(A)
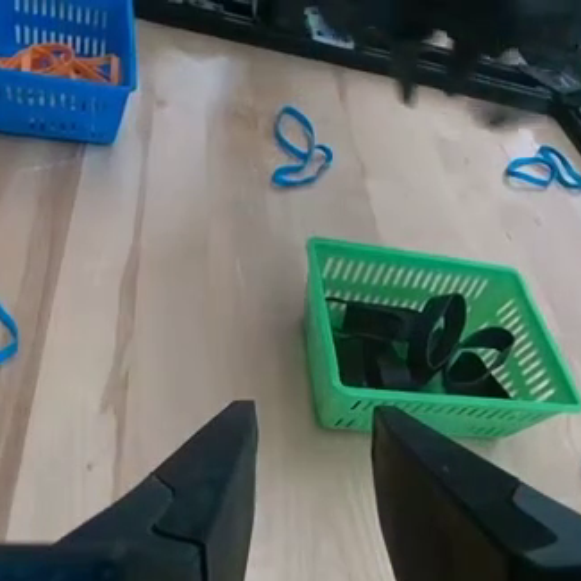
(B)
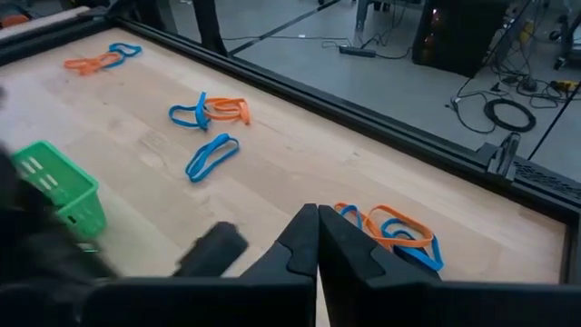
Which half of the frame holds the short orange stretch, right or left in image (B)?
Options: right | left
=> right
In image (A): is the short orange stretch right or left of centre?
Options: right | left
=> left
